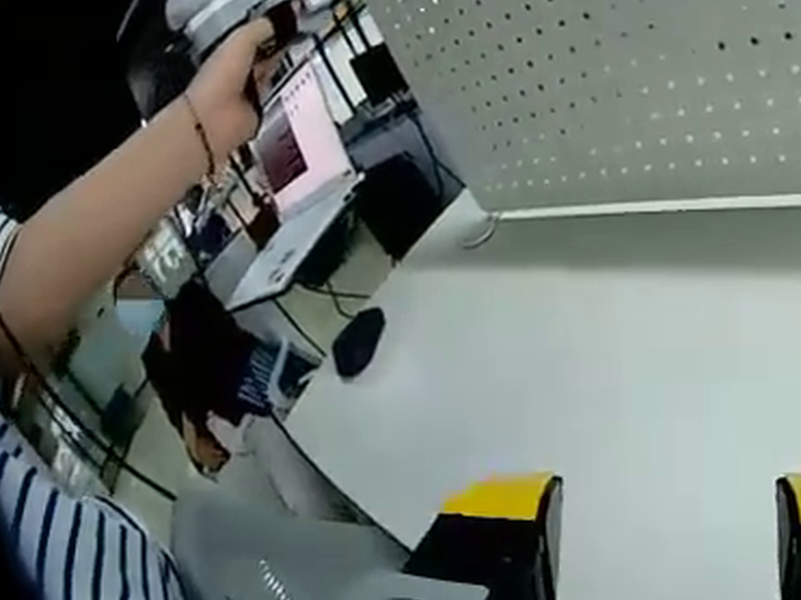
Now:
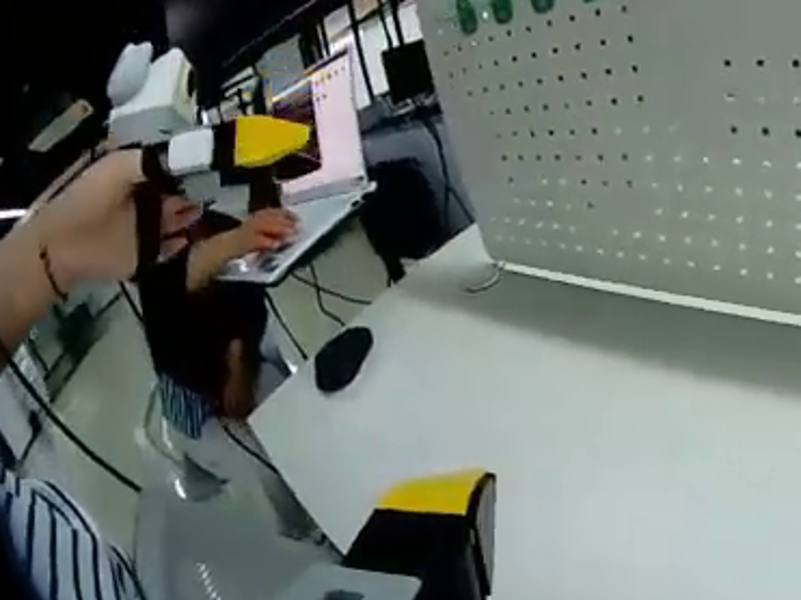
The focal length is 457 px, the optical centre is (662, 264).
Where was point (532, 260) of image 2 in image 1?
[522, 201]
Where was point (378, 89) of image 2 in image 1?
[356, 98]
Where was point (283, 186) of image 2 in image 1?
[277, 201]
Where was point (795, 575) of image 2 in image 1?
out of view
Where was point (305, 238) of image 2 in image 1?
[305, 242]
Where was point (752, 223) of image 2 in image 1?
[722, 110]
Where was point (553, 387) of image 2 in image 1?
[560, 315]
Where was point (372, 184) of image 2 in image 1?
[360, 175]
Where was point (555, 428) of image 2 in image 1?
[566, 353]
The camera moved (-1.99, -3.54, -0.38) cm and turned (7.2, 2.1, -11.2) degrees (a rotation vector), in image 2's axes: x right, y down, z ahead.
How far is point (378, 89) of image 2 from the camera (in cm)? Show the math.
In image 1: (356, 98)
Lens distortion: too large to triangulate
Estimated depth: about 414.0 cm
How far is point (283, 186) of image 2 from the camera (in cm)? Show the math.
In image 1: (277, 201)
Lens distortion: too large to triangulate
Estimated depth: about 70.3 cm
